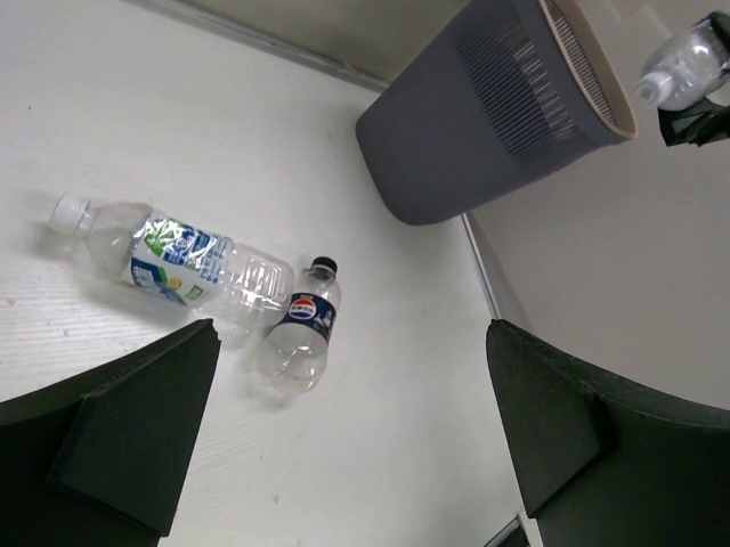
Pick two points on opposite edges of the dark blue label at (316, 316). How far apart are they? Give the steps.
Real span ≈ 4.5 cm
Edge pixels: (290, 307), (333, 322)
Apparent span = √((333 − 290)² + (322 − 307)²) = 46 px
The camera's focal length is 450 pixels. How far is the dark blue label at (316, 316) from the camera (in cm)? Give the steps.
Distance = focal length × real span / apparent span = 450 × 4.5 / 46 = 44.0 cm
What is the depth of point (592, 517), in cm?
8.2
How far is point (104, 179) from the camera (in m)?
0.40
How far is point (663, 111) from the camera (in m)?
0.48
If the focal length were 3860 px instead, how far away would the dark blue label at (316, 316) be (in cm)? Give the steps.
Distance = focal length × real span / apparent span = 3860 × 4.5 / 46 = 377.6 cm
